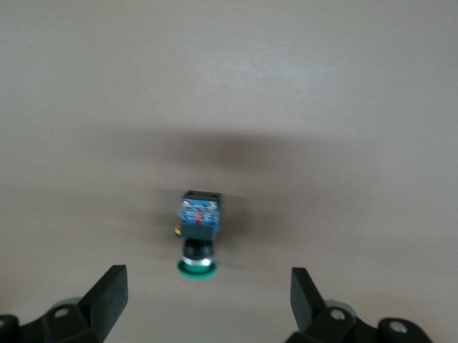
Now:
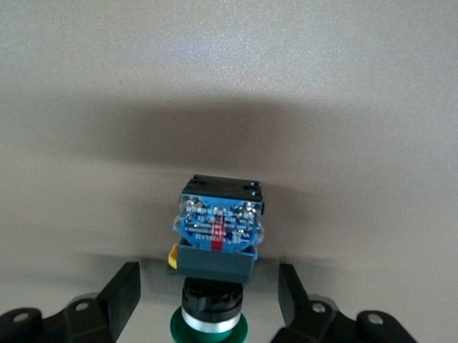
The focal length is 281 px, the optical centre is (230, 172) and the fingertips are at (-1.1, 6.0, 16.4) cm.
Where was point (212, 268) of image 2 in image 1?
[196, 233]
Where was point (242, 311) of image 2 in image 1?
[214, 256]
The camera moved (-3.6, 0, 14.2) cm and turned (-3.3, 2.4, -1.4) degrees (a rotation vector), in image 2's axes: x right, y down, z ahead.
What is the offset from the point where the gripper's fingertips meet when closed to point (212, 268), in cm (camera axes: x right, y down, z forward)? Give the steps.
Match in image 1: (196, 233)
Lens distortion: small
Corrected for the turn = (196, 233) rotated by (3.3, -2.4, 1.4) degrees = (183, 216)
Parallax in y = 216 − 268 = -52 px
Pixels from centre = 216 − 172 = 44 px
Depth = (focal length × move down − pixels from centre × move ahead) / parallax = (281 × 0 − 44 × 14.2) / (-52) = (0 − 624.8) / (-52) = -624.8 / (-52) = 12.0 cm
Right of the camera = (x − centre x) × depth / focal length = (212 − 230) × 12.0 / 281 = -0.8 cm
Down from the camera = (y − centre y) × depth / focal length = (268 − 172) × 12.0 / 281 = 4.1 cm
From the fingertips = (right, down, depth) − fingertips = (-0.8, 4.1, 12.0) − (-1.1, 6.0, 16.4) = (0.3, -1.9, -4.4) cm
Between the fingers? no
